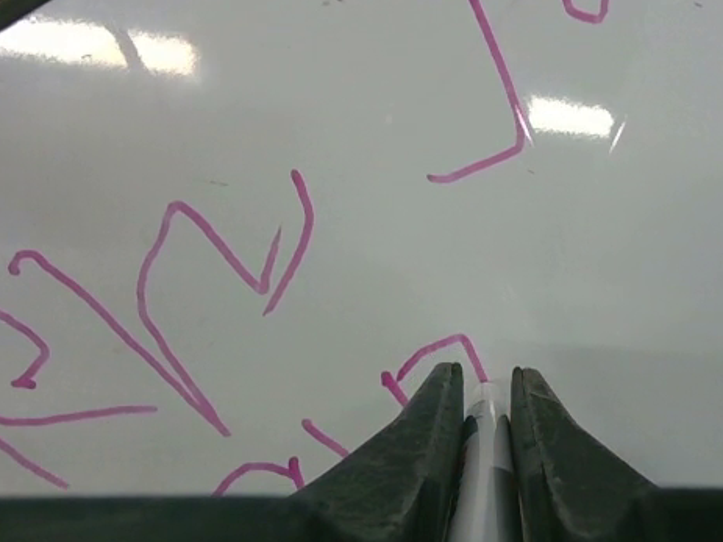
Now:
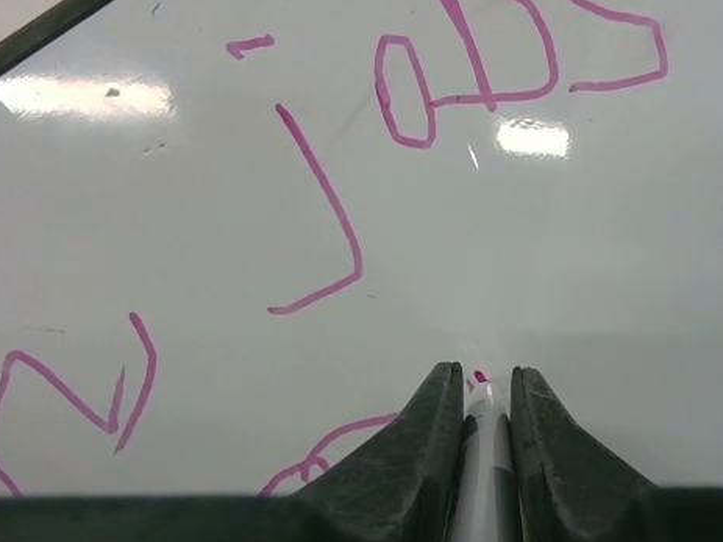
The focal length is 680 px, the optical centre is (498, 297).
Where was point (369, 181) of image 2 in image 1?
[538, 53]
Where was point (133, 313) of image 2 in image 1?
[295, 170]
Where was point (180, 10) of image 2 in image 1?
out of view
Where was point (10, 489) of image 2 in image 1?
[158, 344]
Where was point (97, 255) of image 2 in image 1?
[267, 108]
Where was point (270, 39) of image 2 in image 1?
out of view
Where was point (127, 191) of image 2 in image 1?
[302, 44]
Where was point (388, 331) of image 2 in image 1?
[543, 209]
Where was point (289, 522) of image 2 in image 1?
on the gripper
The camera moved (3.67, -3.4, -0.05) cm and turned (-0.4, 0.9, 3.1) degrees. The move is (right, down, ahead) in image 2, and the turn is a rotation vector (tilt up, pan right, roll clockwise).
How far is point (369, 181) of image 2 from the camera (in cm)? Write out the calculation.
Match in image 1: (538, 53)
Lens distortion: small
Corrected for the turn = (538, 53) rotated by (0.4, -0.9, -3.1) degrees = (514, 46)
Parallax in x = 514 - 369 = 145 px
Pixels from centre = 514 - 498 = 16 px
Depth = (focal length · move right - pixels from centre · move ahead) / parallax = (680 · 3.67 - 16 · (-0.05)) / 145 = (2495.6 - (-0.8)) / 145 = 2496.4 / 145 = 17.2 cm
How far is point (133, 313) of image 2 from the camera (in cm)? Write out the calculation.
Match in image 1: (295, 170)
Lens distortion: small
Corrected for the turn = (295, 170) rotated by (0.4, -0.9, -3.1) degrees = (276, 176)
Parallax in x = 276 - 133 = 143 px
Pixels from centre = 276 - 498 = -222 px
Depth = (focal length · move right - pixels from centre · move ahead) / parallax = (680 · 3.67 - (-222) · (-0.05)) / 143 = (2495.6 - 11.1) / 143 = 2484.5 / 143 = 17.4 cm
